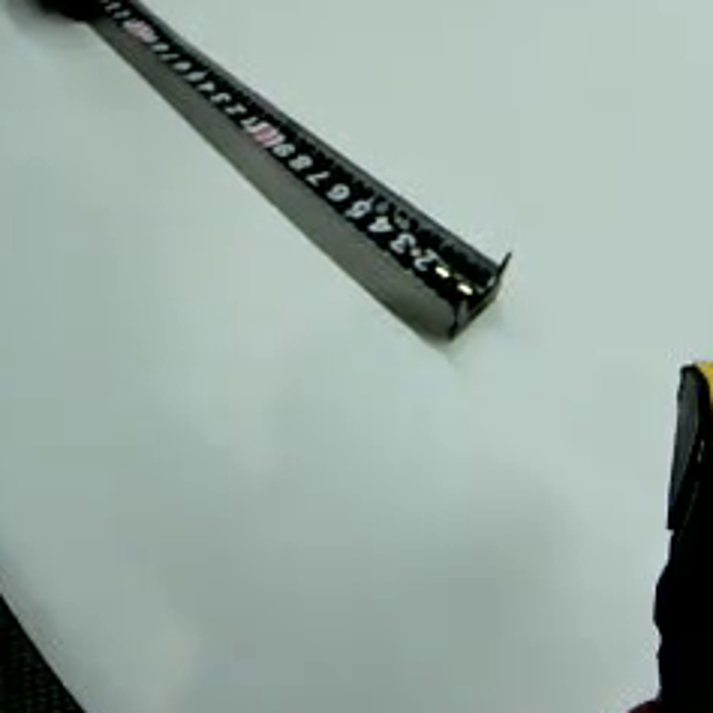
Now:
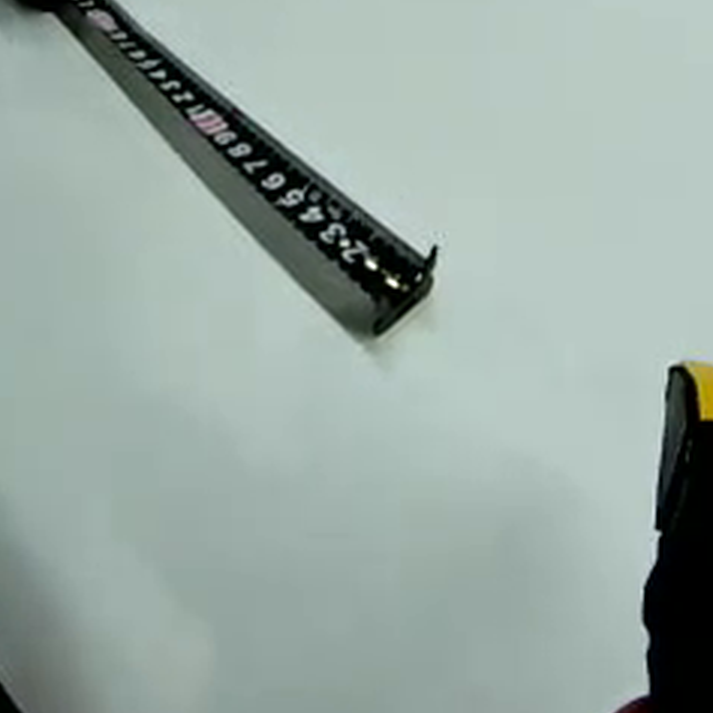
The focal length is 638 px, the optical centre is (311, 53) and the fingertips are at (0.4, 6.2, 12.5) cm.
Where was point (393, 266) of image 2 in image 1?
[465, 273]
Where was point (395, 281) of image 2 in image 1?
[468, 287]
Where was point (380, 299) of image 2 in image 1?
[458, 305]
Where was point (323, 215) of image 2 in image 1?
[391, 225]
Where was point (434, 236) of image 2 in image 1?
[505, 243]
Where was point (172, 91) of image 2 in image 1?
[224, 103]
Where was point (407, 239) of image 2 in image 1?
[478, 246]
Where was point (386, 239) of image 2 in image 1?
[457, 247]
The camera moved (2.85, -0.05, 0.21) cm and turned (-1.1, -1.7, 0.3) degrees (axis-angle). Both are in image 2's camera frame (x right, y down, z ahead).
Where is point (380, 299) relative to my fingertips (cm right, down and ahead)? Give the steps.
Same point in image 1: (458, 305)
Lens distortion: too large to triangulate
Depth by eye ≈ 17.4 cm
Right of the camera ≈ 2.0 cm
Down from the camera ≈ 7.1 cm
From the fingertips = (right, down, depth) − fingertips = (2.0, 7.1, 17.4) − (0.4, 6.2, 12.5) = (1.6, 0.9, 4.9) cm
Would the fingertips close on that exact spot? no
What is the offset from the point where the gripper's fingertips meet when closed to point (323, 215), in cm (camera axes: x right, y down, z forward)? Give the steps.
Same point in image 1: (391, 225)
Lens distortion: small
Without the rotation = (391, 225) rotated by (1.1, 1.7, -0.3) degrees = (411, 212)
Disparity in x = 411 − 323 = 88 px
Pixels from centre = 411 − 311 = 100 px
Depth = (focal length × move right − pixels from centre × move ahead) / disparity = (638 × 2.85 − 100 × 0.21) / 88 = (1818.3 − 21) / 88 = 1797.3 / 88 = 20.4 cm
Right of the camera = (x − centre x) × depth / focal length = (323 − 311) × 20.4 / 638 = 0.4 cm
Down from the camera = (y − centre y) × depth / focal length = (215 − 53) × 20.4 / 638 = 5.2 cm
From the fingertips = (right, down, depth) − fingertips = (0.4, 5.2, 20.4) − (0.4, 6.2, 12.5) = (0.0, -1.0, 7.9) cm
Would the fingertips close on that exact spot? no
